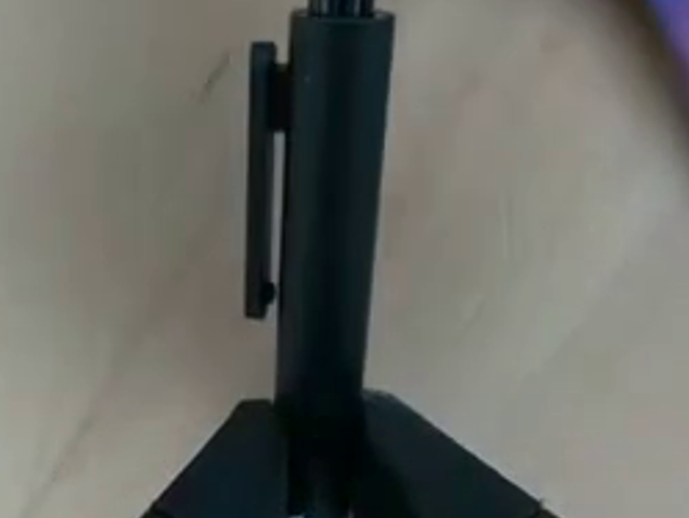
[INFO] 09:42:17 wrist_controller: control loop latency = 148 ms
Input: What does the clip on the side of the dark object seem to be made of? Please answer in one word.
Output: Plastic
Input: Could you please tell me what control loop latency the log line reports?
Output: The log line reports a control loop latency of 148 ms.
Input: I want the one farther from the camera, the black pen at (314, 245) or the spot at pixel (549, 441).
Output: the spot at pixel (549, 441)
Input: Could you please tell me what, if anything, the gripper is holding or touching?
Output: The gripper's dark jaws appear to be holding a black pen.
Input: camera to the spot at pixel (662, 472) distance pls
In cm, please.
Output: 13.3 cm
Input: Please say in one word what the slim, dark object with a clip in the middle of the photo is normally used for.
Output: Writing
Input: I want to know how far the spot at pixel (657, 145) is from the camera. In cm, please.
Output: 11.7 cm
